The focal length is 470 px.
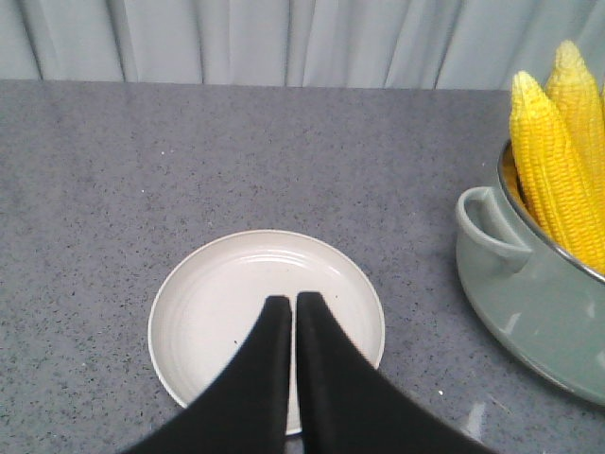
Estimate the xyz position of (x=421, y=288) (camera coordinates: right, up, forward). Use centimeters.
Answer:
(12.6, -8.2, 46.3)

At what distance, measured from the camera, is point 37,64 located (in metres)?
0.71

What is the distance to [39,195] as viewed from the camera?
0.53m

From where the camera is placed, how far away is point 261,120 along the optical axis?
0.67 meters

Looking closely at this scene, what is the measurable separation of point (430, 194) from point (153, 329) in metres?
0.35

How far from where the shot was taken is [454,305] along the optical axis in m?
0.45

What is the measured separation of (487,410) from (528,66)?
0.58 m

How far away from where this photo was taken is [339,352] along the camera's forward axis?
87mm

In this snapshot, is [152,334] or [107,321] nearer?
[152,334]

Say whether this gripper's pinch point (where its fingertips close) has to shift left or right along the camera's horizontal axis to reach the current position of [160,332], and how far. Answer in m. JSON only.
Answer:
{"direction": "left", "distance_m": 0.110}

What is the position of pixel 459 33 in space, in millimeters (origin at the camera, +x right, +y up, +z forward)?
(246, 255, 699)

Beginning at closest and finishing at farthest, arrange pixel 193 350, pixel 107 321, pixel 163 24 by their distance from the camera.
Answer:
pixel 193 350 → pixel 107 321 → pixel 163 24

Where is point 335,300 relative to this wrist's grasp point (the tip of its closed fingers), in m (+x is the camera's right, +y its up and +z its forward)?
(0.039, -0.057, 0.314)

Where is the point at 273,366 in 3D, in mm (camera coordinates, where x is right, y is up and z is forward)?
(-3, -28, 82)

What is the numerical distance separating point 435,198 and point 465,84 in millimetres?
287

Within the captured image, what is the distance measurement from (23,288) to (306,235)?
27.8cm

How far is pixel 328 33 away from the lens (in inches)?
26.83

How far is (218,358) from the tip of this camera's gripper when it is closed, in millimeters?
292

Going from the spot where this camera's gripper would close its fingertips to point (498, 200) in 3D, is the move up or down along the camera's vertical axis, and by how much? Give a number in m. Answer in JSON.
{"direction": "up", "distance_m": 0.034}

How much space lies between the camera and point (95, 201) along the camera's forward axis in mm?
528

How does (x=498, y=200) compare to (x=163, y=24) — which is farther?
(x=163, y=24)

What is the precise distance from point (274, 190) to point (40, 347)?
28.5cm

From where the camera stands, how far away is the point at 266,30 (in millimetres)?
683

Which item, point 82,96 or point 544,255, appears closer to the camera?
point 544,255

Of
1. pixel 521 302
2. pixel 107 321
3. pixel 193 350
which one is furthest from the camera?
pixel 107 321

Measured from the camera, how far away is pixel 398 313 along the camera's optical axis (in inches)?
17.35

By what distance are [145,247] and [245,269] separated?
112 millimetres
